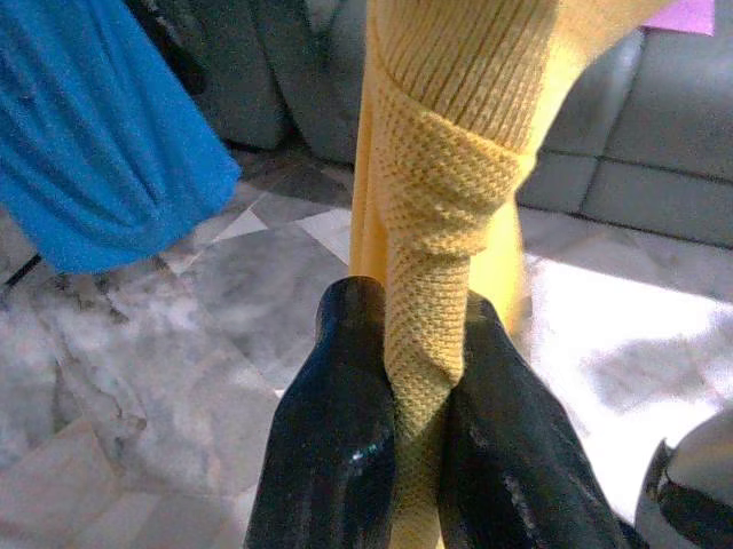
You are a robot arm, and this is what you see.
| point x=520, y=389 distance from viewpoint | 6.0 centimeters. |
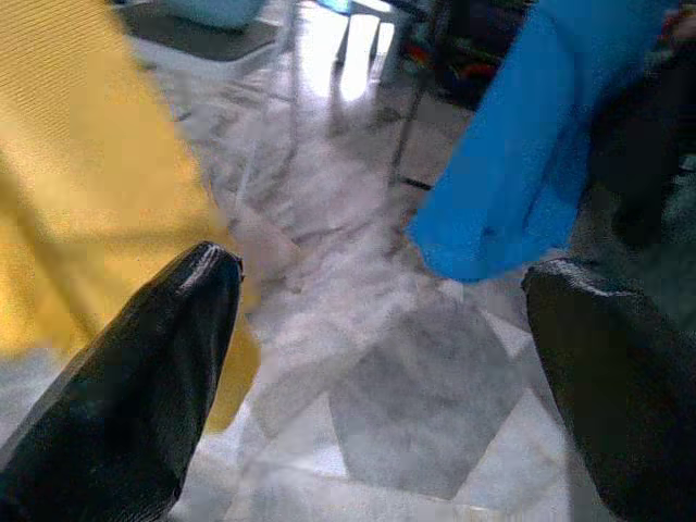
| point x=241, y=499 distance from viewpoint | 75.5 centimeters. |
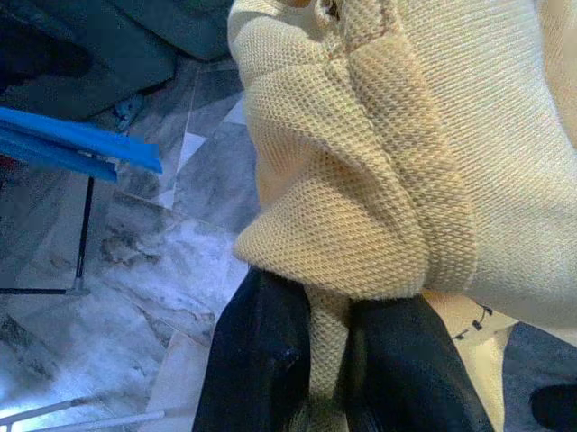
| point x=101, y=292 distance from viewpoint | 114.9 centimeters. |
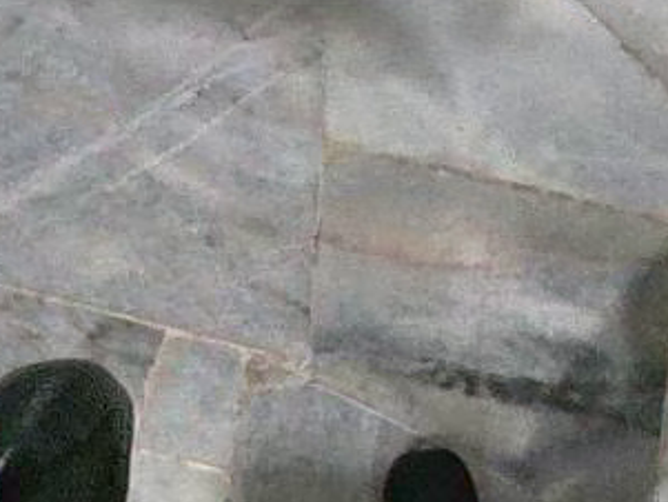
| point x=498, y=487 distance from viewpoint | 65.0 centimeters. |
